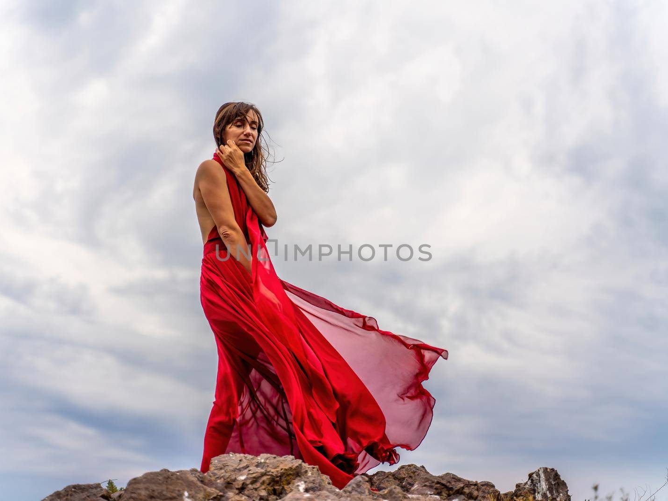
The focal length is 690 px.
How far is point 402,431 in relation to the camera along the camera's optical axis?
20.1 feet

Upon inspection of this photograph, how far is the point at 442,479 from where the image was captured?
5320mm

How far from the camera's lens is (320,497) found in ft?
12.7

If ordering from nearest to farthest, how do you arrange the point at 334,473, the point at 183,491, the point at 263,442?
the point at 183,491 < the point at 334,473 < the point at 263,442

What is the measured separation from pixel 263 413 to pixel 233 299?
1073 millimetres

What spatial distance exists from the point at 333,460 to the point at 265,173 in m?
2.73

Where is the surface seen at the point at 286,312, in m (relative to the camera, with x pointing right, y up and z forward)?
(-0.40, -0.52, 5.76)

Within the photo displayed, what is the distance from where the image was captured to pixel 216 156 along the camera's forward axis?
599 centimetres

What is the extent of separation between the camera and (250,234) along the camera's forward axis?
19.0ft

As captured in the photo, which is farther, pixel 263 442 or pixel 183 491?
pixel 263 442

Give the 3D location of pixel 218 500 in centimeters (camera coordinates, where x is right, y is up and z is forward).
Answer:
(-66, -142, 390)

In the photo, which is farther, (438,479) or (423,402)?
(423,402)

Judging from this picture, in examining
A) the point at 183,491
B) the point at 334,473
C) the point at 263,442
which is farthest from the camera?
the point at 263,442

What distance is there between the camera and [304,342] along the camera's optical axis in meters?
5.75

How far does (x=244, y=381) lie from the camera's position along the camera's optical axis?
584 centimetres

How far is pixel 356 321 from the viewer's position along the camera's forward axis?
6.46m

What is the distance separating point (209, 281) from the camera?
5.78 metres

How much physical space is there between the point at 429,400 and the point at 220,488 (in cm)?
268

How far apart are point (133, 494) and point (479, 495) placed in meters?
2.68

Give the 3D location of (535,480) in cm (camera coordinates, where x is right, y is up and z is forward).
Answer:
(162, -185, 557)

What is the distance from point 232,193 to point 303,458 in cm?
223

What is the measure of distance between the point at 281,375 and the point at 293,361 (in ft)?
0.49
